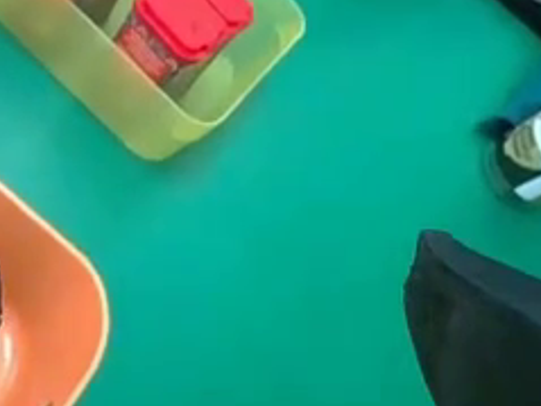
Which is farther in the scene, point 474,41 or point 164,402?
point 474,41

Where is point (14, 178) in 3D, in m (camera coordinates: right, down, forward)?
(-0.139, -0.013, 0.382)

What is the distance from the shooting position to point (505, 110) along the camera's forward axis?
0.616 meters

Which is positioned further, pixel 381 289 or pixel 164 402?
pixel 381 289

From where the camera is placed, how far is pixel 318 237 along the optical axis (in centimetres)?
48.1

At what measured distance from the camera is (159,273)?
0.409 meters

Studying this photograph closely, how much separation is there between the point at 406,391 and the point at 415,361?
21 mm

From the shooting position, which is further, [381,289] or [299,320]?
[381,289]

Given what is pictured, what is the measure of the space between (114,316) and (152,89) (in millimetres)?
121

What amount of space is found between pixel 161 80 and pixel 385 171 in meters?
0.206

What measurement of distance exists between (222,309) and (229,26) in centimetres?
15.8

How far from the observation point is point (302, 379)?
1.426 feet

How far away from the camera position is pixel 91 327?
298mm

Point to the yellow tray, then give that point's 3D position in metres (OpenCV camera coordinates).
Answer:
(84, 96), at (-0.107, -0.061, 0.410)

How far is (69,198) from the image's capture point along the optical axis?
0.395 m

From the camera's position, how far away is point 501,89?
2.129 ft

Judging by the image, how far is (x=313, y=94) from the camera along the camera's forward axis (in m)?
0.530

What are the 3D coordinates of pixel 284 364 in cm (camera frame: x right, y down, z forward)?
(0.5, 9.0, 43.2)
